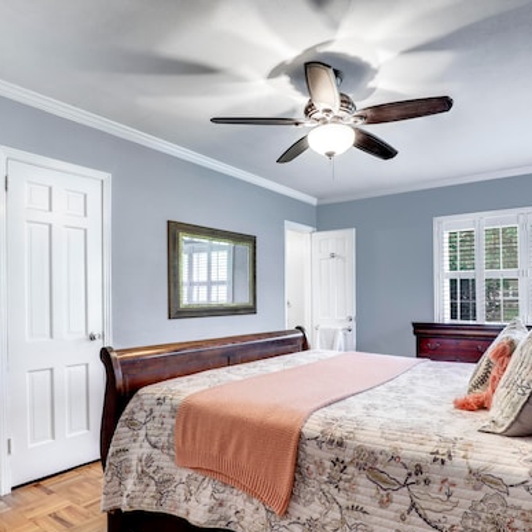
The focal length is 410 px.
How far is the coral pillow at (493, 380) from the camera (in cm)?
160.2
